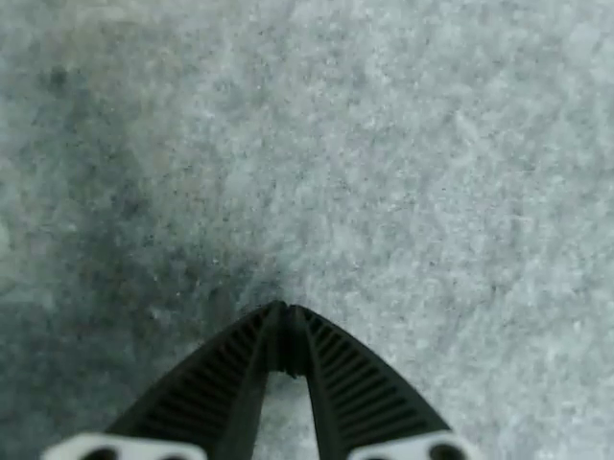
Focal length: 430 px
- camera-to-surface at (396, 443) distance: 3.0 in
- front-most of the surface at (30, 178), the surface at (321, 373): the surface at (321, 373)
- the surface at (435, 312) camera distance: 5.5 in
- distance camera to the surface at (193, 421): 3.3 in
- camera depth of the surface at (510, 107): 6.0 in
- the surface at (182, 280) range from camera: 5.4 in
